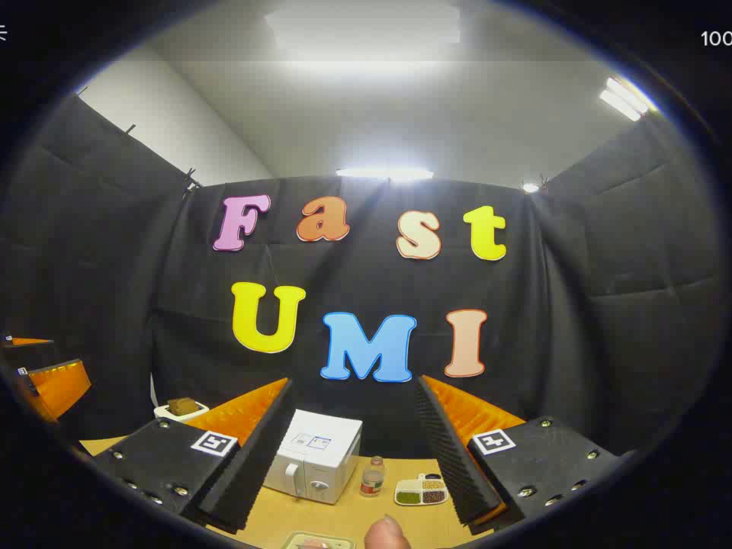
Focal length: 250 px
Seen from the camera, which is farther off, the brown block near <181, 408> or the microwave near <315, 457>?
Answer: the brown block
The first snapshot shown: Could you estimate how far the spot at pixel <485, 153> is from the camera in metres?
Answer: approximately 1.97 m
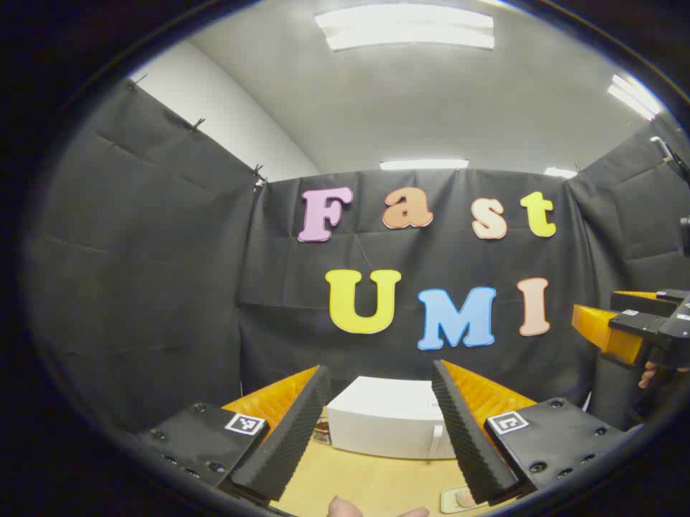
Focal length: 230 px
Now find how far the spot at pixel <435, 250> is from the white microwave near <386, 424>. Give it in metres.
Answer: approximately 0.85 m
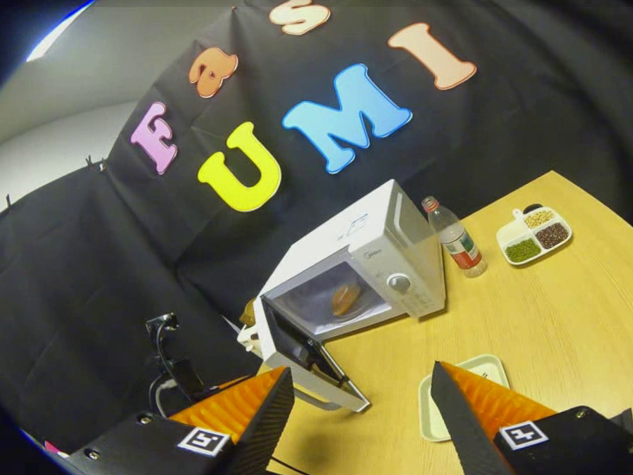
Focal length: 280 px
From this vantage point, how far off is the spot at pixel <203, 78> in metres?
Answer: approximately 0.81 m
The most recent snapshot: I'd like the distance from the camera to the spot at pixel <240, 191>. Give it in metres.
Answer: approximately 0.97 m
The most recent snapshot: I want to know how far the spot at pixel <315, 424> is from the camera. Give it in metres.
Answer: approximately 0.46 m
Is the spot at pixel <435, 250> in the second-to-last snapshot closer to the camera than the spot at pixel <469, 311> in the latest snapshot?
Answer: no
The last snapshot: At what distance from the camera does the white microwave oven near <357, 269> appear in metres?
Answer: approximately 0.50 m
